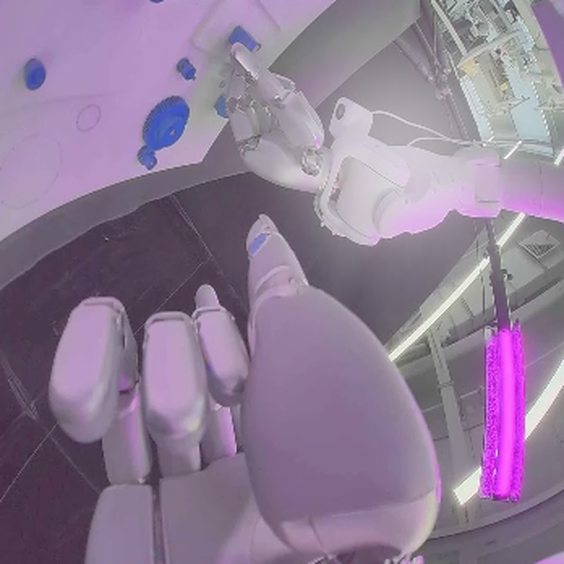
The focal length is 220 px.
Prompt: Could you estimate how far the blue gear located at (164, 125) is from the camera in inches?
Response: Approximately 8.3 in.

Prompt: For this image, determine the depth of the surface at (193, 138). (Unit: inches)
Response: Approximately 12.4 in.

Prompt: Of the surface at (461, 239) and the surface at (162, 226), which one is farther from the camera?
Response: The surface at (461, 239).

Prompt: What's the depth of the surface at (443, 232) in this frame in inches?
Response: Approximately 44.9 in.

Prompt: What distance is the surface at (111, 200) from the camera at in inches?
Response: Approximately 9.7 in.

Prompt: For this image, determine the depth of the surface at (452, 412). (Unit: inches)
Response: Approximately 67.6 in.

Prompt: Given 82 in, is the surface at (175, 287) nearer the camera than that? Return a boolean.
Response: True

